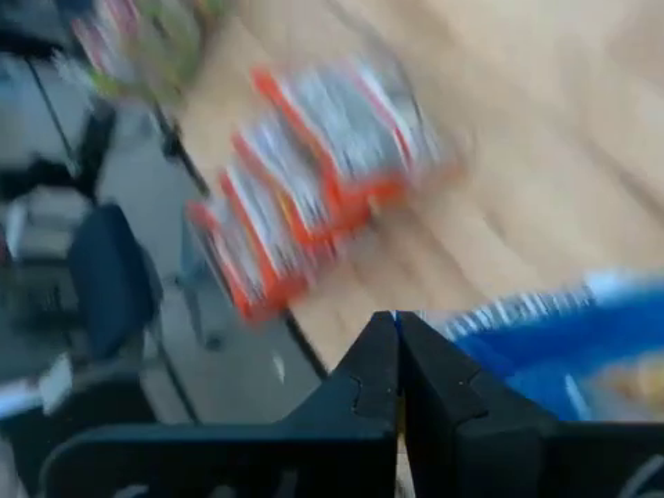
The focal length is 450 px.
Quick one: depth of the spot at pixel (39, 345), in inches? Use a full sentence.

The spot at pixel (39, 345) appears at a camera distance of 71in.

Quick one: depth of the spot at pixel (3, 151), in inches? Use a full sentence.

The spot at pixel (3, 151) appears at a camera distance of 158in.

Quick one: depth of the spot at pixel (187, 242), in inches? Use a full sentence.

The spot at pixel (187, 242) appears at a camera distance of 84in.

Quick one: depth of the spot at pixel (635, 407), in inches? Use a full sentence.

The spot at pixel (635, 407) appears at a camera distance of 11in.

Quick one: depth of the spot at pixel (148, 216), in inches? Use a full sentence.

The spot at pixel (148, 216) appears at a camera distance of 94in.

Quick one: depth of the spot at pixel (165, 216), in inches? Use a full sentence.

The spot at pixel (165, 216) appears at a camera distance of 90in.

